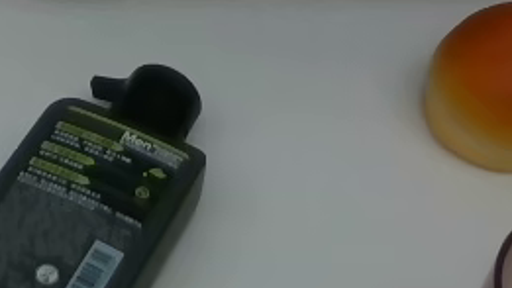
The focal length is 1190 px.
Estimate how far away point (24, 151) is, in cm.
42.9
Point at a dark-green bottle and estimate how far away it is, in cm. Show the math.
Pixel: (69, 240)
Edges: (1, 173), (160, 266)
Size in the image = √((160 − 1)² + (266 − 173)²) = 184 px
Real size ≈ 6.5 cm
Distance from the camera = focal length × real size ÷ size in the image = 1190 × 6.5 ÷ 184 = 42.0 cm
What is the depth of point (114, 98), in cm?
48.3
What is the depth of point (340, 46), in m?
0.521
